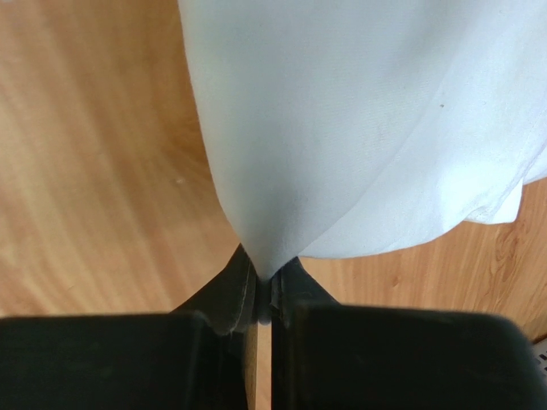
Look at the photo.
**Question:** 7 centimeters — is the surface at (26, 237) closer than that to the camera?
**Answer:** No.

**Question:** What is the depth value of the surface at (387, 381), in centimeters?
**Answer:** Roughly 3 centimeters.

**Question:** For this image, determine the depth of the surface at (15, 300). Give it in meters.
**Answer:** The camera is 0.15 meters from the surface at (15, 300).

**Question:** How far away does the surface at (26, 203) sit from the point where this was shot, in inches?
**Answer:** The surface at (26, 203) sits about 5 inches away.

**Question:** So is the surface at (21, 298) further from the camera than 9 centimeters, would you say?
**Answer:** Yes.

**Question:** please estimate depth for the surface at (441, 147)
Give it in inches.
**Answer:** It's 8 inches away.

